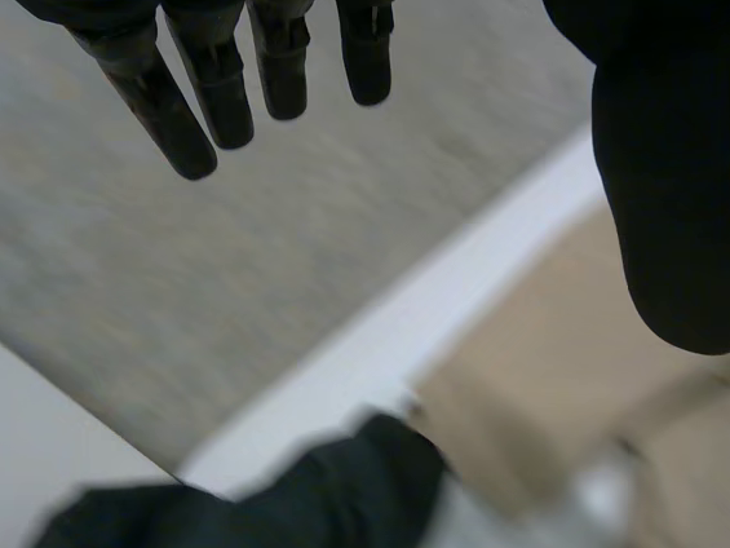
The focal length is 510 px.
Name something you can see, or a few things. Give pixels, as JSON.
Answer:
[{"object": "shorts", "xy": [587, 388]}]

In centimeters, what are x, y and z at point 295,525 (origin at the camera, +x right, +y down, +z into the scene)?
(-4.9, 17.8, 35.3)

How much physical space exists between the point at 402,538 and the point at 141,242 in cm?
47.4

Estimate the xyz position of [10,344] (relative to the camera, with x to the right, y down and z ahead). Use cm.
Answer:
(-43.5, 8.7, 63.0)

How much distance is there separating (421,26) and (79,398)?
2.124ft

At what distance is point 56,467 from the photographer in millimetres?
607

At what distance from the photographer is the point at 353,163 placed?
2.177 ft

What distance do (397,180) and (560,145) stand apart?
9.73 inches

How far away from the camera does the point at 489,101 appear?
683mm

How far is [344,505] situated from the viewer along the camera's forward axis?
349mm

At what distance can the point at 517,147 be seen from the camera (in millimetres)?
711

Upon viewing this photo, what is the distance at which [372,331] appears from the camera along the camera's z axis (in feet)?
2.148

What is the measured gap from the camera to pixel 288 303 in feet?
2.286

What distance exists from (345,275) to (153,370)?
285 mm

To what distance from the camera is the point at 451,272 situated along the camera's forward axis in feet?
2.097
